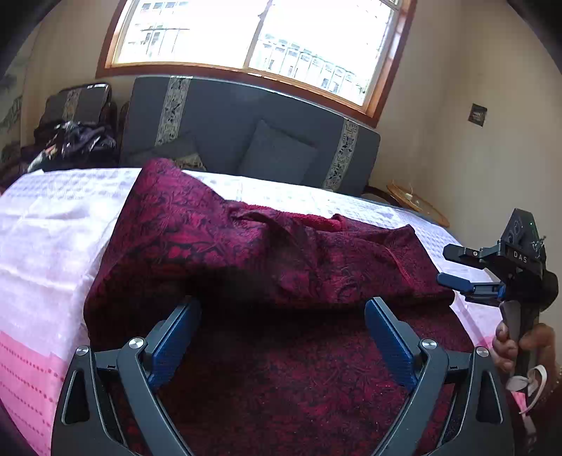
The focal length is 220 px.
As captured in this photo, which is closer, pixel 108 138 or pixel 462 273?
pixel 462 273

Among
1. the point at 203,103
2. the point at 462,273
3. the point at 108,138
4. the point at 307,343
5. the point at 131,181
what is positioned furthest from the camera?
the point at 203,103

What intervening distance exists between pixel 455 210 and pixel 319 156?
1.22 m

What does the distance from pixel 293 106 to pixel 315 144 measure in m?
0.26

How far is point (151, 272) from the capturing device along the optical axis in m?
0.11

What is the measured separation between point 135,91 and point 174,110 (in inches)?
11.21

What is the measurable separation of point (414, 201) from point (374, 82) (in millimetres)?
1004

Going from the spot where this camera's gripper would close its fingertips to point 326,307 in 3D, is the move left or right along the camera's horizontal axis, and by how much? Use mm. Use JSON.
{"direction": "right", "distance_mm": 39}

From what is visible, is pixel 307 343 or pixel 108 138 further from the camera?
pixel 108 138

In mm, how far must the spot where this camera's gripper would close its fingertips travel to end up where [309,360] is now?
75

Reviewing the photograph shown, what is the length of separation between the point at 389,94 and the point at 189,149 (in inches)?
58.59

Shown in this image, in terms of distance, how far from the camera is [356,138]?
1215mm

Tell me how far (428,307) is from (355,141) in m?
1.24

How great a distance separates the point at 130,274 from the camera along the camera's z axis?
10.3 centimetres

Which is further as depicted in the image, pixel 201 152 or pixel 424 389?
pixel 201 152

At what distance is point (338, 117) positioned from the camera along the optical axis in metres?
1.13

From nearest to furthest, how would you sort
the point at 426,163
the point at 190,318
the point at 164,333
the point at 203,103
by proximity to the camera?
the point at 164,333 < the point at 190,318 < the point at 203,103 < the point at 426,163

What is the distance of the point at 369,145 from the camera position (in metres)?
1.26

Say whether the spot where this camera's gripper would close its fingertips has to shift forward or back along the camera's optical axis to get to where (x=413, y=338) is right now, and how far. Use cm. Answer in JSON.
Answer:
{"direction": "back", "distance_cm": 5.7}

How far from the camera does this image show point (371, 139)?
49.01 inches

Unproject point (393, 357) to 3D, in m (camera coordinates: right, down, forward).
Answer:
(0.050, 0.054, 0.075)

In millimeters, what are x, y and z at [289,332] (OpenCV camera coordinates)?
(7, 82, 171)

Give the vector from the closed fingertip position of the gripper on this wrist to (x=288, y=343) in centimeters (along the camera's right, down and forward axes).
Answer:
(0.6, 5.4, 3.3)

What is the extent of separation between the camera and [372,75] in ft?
4.13

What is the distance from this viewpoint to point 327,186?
1335 mm

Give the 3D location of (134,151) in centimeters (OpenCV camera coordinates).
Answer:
(-80.9, -46.9, 91.6)

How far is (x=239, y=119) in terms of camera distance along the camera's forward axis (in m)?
1.01
